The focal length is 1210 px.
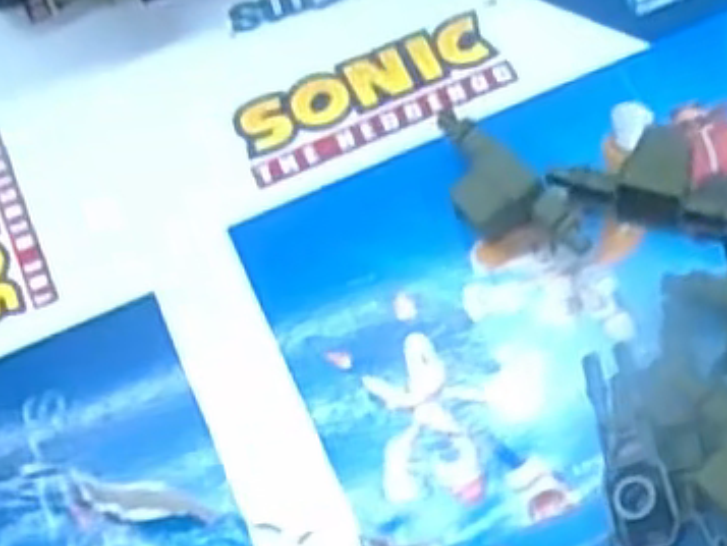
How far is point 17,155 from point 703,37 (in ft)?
0.79

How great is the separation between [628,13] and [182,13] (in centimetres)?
16.3

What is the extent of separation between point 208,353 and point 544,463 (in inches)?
4.45

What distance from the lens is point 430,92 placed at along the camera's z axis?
1.422ft

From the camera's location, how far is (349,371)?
15.11 inches

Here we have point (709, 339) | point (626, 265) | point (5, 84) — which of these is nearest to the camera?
point (709, 339)

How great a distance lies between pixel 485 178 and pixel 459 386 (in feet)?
0.22

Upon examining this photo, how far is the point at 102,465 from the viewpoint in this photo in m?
0.38

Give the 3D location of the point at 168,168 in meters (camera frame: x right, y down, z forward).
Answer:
(-0.064, -0.034, 0.436)

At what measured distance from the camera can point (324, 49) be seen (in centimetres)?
45.2

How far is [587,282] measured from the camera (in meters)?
0.38

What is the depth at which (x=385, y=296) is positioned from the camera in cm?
39.4

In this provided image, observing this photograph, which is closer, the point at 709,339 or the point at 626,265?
the point at 709,339

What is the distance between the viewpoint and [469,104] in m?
0.43

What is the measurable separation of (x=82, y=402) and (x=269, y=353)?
5.8 cm

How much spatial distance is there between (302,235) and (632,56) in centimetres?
13.1

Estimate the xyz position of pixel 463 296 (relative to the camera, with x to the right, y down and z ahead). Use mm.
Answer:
(32, 8, 389)

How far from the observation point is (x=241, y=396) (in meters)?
0.39

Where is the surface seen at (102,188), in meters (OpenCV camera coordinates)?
(-0.085, -0.027, 0.437)

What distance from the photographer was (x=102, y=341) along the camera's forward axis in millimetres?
405

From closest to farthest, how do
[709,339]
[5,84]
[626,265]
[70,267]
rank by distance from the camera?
[709,339] → [626,265] → [70,267] → [5,84]

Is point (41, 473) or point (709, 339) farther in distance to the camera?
point (41, 473)

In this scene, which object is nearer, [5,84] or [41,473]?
[41,473]
